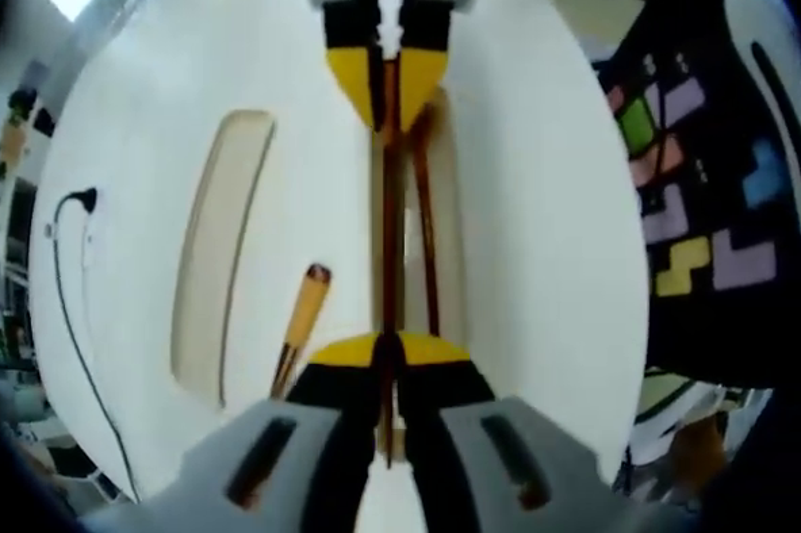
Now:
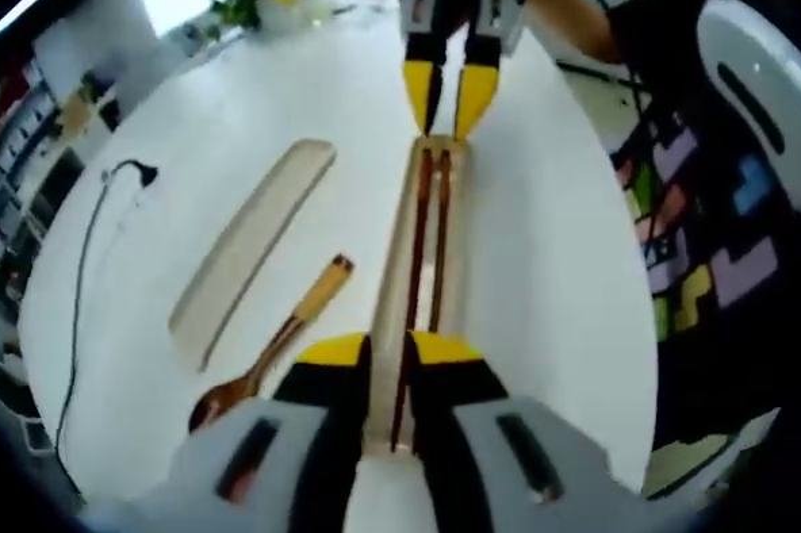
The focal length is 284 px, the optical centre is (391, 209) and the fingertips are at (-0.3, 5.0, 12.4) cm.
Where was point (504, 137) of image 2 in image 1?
[472, 71]
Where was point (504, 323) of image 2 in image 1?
[495, 317]
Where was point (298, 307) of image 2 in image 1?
[288, 332]
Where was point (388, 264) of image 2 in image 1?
[371, 259]
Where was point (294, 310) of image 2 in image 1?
[285, 336]
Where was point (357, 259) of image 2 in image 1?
[333, 263]
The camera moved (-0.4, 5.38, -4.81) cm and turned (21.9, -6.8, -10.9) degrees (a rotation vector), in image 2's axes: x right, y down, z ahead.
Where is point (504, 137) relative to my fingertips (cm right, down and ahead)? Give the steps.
Match in image 1: (472, 71)
Lens distortion: too large to triangulate
Estimated depth: about 26.0 cm
Right of the camera: about 11.2 cm
Down from the camera: about -7.2 cm
From the fingertips = (right, down, depth) - fingertips = (11.2, -7.2, 26.0) - (-0.3, 5.0, 12.4) = (11.5, -12.2, 13.6) cm
Would the fingertips close on that exact spot? no
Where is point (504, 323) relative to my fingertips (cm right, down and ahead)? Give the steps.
Match in image 1: (495, 317)
Lens distortion: noticeable, but triangulation still works here
Corrected for the turn = (495, 317) rotated by (-21.9, 6.8, 10.9) degrees = (530, 515)
Shift in y = 515 - 323 = 192 px
Pixels from centre = 515 - 209 = 306 px
Depth = (focal length * move down - pixels from centre * move ahead) / shift = (284 * 5.38 - 306 * (-4.81)) / 192 = (1527.92 - (-1471.86)) / 192 = 2999.78 / 192 = 15.6 cm
Right of the camera: about 7.0 cm
Down from the camera: about 7.1 cm
From the fingertips = (right, down, depth) - fingertips = (7.0, 7.1, 15.6) - (-0.3, 5.0, 12.4) = (7.3, 2.1, 3.2) cm
Would the fingertips close on that exact spot? no
